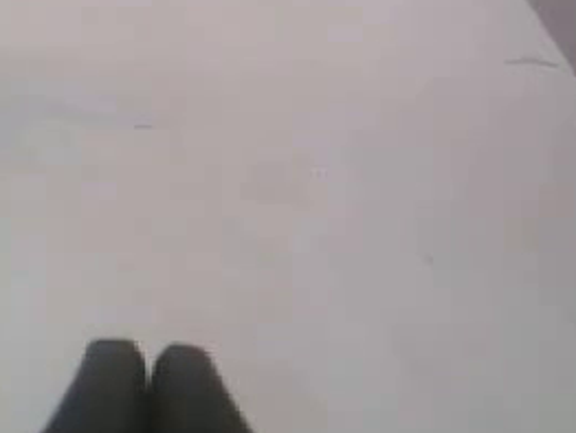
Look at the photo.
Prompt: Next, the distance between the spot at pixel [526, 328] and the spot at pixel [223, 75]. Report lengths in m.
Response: Looks like 0.202 metres.

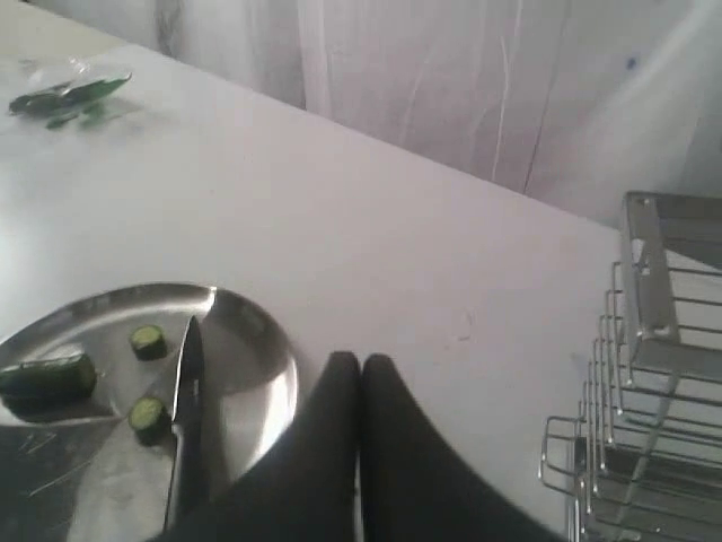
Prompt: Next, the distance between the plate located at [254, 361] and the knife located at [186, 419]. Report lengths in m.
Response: Looks like 0.077 metres.

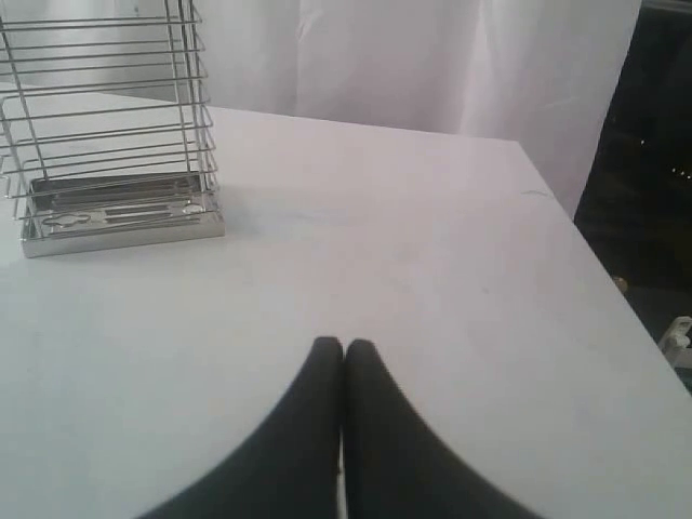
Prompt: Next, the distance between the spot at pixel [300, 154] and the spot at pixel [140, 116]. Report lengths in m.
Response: Looks like 0.224 metres.

